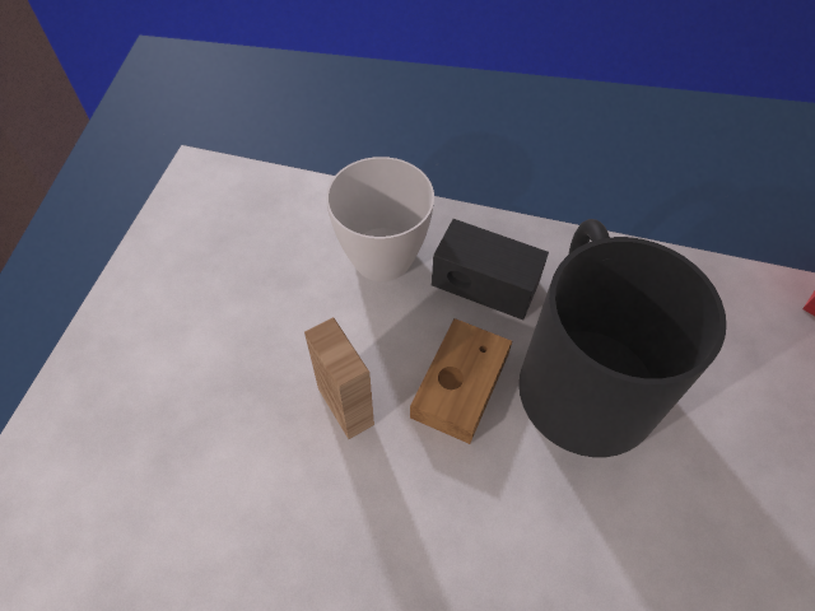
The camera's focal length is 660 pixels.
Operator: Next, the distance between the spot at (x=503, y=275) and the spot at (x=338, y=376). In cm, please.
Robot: 13.2
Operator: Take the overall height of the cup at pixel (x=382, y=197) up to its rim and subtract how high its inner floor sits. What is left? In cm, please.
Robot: 5.6
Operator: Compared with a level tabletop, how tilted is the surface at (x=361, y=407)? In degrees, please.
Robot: 90
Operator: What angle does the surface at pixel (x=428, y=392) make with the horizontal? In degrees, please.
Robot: 0
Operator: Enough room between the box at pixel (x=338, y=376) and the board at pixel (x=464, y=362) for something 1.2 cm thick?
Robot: yes
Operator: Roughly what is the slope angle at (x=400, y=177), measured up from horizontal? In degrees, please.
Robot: 84
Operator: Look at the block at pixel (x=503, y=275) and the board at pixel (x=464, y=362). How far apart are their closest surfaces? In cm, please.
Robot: 2.8
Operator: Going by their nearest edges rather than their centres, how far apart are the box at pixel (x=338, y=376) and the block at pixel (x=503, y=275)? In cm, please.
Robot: 8.7
